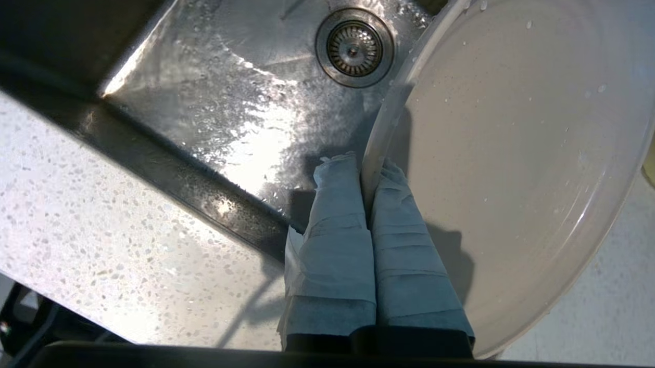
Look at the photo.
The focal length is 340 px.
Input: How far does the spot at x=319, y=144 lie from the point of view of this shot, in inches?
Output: roughly 18.9 inches
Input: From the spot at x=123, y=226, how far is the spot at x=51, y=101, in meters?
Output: roughly 0.151 meters
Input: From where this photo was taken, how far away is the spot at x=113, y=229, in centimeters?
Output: roughly 23.4 centimeters
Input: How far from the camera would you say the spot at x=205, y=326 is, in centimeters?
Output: roughly 24.5 centimeters
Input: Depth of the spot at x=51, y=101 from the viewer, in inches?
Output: roughly 11.4 inches
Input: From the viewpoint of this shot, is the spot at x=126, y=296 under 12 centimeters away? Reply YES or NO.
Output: NO
